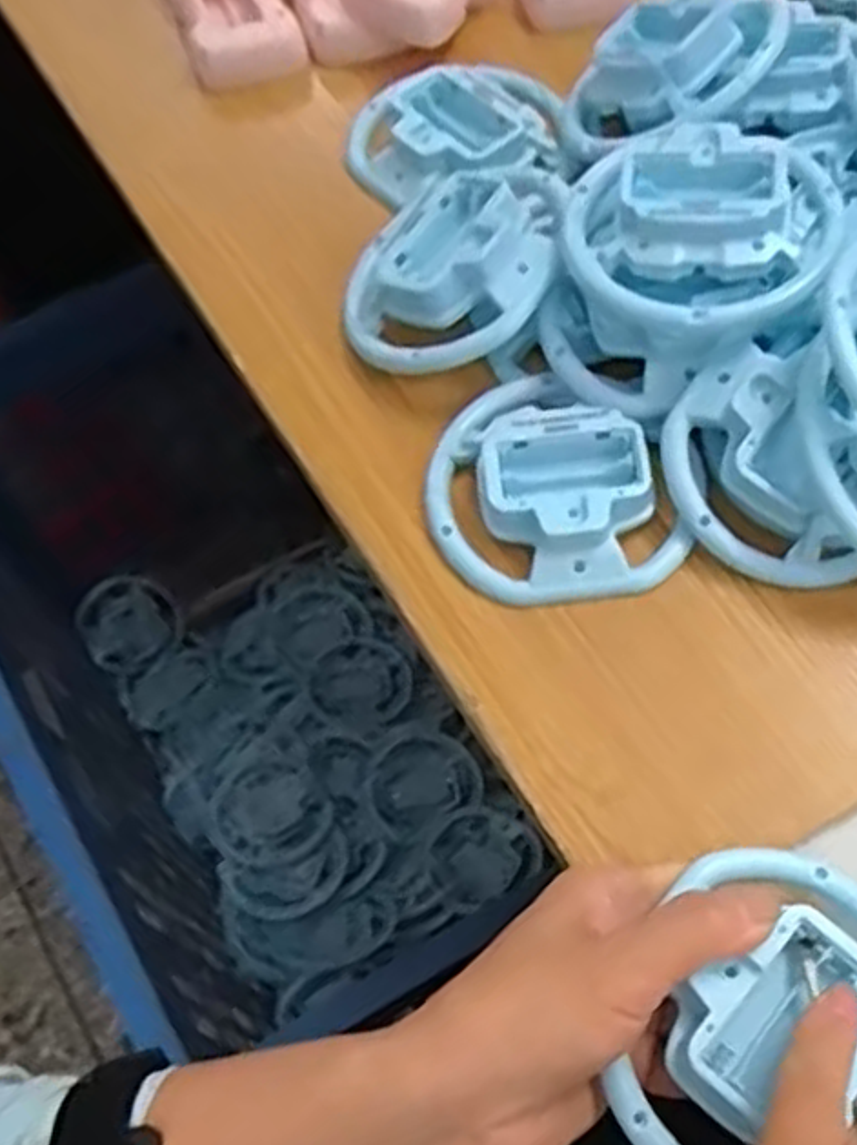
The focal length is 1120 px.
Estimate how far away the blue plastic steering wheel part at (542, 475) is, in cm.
42.2
